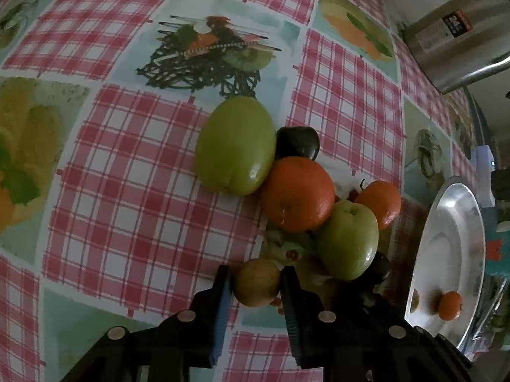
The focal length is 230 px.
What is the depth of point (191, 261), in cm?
12.3
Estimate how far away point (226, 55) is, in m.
0.14
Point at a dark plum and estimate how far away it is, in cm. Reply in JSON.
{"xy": [296, 142], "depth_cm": 12.5}
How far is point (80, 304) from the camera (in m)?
0.10
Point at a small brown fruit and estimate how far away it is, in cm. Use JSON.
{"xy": [257, 280], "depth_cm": 11.2}
